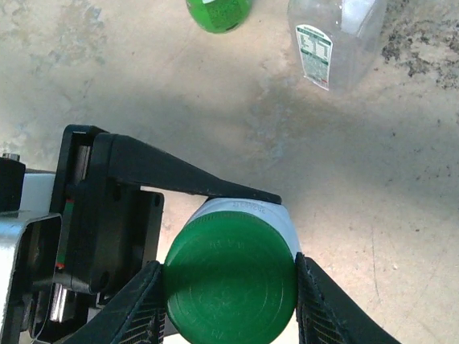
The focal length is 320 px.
Given the white bottle at pixel (335, 13) and the green cap at pixel (230, 280), which one is closer to the end-effector's fingertips? The green cap.
If the green translucent bottle at pixel (218, 1) were picked up and set down at the white bottle at pixel (335, 13), which way would it have moved across the image: left or right? Right.
In comparison to the green translucent bottle at pixel (218, 1), how is the green cap at pixel (230, 280) placed relative to the camera: farther or closer? Closer.
To land on the green cap at pixel (230, 280), should the green translucent bottle at pixel (218, 1) move up or down on screen? Down.
